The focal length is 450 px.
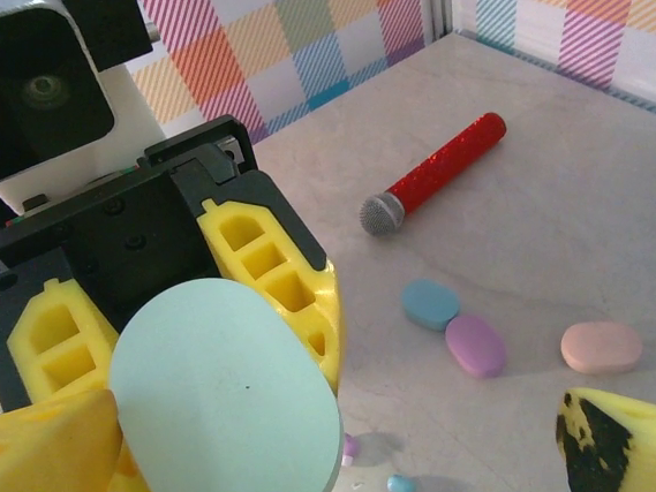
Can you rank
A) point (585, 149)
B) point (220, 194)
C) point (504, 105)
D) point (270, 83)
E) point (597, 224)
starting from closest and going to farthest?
point (220, 194) → point (597, 224) → point (585, 149) → point (504, 105) → point (270, 83)

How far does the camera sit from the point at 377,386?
1.400ft

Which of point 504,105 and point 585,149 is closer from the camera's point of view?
point 585,149

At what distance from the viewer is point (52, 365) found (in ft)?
0.35

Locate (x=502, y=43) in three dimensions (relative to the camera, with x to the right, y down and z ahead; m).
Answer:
(0.289, -0.337, 0.743)

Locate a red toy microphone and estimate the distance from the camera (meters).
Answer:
(436, 173), 0.538 meters

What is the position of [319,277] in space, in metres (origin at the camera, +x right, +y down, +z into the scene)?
(-0.002, 0.008, 0.123)

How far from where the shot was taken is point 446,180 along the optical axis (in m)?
0.55

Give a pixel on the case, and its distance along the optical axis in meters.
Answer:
(223, 403), 0.093 meters

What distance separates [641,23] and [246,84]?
1.786ft

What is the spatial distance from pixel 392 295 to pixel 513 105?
348 mm

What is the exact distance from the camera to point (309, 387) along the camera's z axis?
0.09m

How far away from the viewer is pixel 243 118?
0.76m

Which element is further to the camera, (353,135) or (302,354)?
(353,135)

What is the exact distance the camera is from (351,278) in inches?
20.27

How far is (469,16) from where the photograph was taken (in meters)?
0.77

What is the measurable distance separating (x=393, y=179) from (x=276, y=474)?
538mm

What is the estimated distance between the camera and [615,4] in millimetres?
547

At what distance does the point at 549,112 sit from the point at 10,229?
25.12 inches
